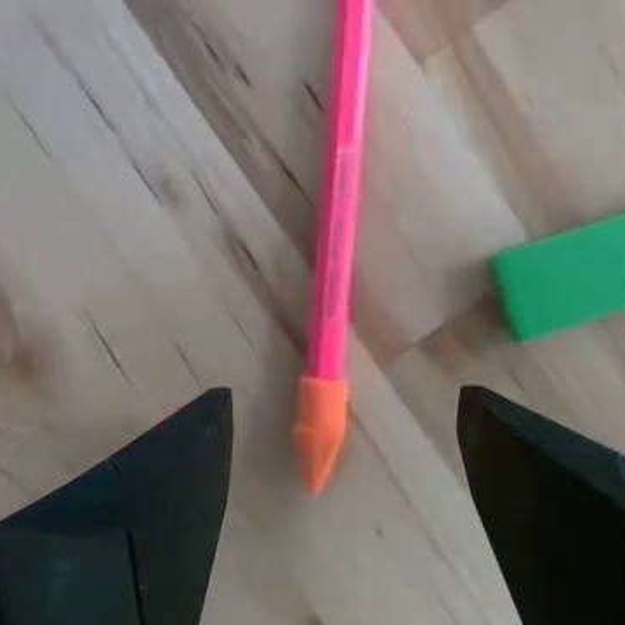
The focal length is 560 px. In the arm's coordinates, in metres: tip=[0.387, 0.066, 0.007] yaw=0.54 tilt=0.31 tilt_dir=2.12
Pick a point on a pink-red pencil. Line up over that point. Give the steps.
Pink-red pencil: pixel (334, 261)
Spot straight below the gripper: (349, 394)
Offset right in the image ≈ -0.004 m
Offset up in the image ≈ 0.029 m
Image right, in the arm's axes = (cos(yaw), sin(yaw)) = (cos(0.54), sin(0.54)) = (0.858, 0.514)
Image up, in the arm's axes = (-sin(yaw), cos(yaw)) = (-0.514, 0.858)
Move = offset right * image right + offset up * image up = -0.004 * (0.858, 0.514) + 0.029 * (-0.514, 0.858) = (-0.018, 0.023) m
Target = tip + move = (0.387, 0.066) + (-0.018, 0.023) = (0.369, 0.089) m
Distance to move = sqrt((-0.018)^2 + 0.023^2) = 0.029 m
Lined up to begin with (within 0.02 m)? 0.029 >= 0.02, so no
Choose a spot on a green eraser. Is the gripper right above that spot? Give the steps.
Green eraser: pixel (599, 266)
Spot straight below the gripper: (349, 394)
Offset right in the image ≈ 0.053 m
Offset up in the image ≈ 0.028 m
Image right, in the arm's axes = (cos(yaw), sin(yaw)) = (cos(0.54), sin(0.54)) = (0.858, 0.514)
Image up, in the arm's axes = (-sin(yaw), cos(yaw)) = (-0.514, 0.858)
Move = offset right * image right + offset up * image up = 0.053 * (0.858, 0.514) + 0.028 * (-0.514, 0.858) = (0.031, 0.051) m
Target = tip + move = (0.387, 0.066) + (0.031, 0.051) = (0.418, 0.117) m
Distance to move = sqrt(0.031^2 + 0.051^2) = 0.060 m
Lined up (within 0.02 m)? 0.060 >= 0.02, so no
